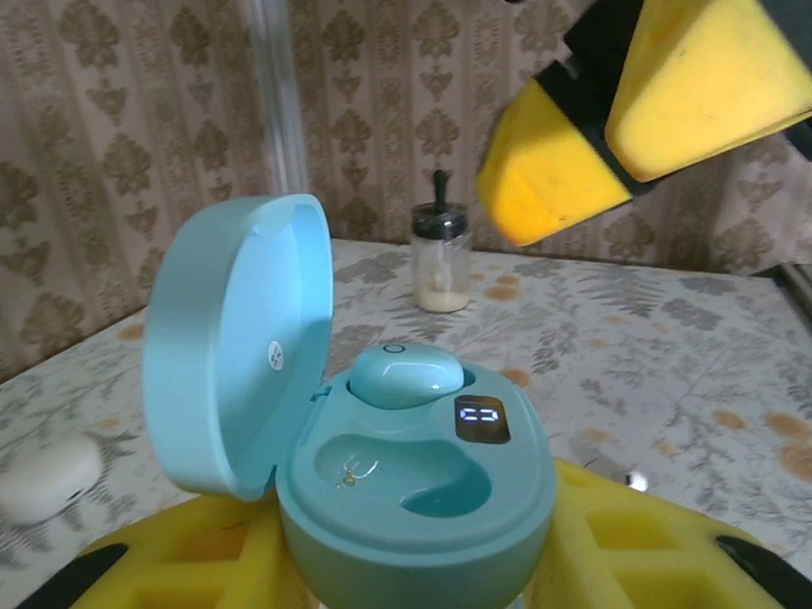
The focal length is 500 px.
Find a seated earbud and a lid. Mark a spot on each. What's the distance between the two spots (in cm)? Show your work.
Seated earbud: pixel (393, 377), depth ≈ 8.6 cm
Lid: pixel (440, 221), depth ≈ 50.5 cm
Difference across the image ≈ 10.4 cm
Depth difference = 50.5 - 8.6 = 41.9 cm
Straight-line distance = √(difference across the image² + depth difference²) = √(10.4² + 41.9²) = 43.2 cm
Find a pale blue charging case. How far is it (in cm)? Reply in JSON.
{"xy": [407, 463], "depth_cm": 7.4}
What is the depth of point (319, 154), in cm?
81.2
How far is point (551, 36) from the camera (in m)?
0.623
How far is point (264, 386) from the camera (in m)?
0.079
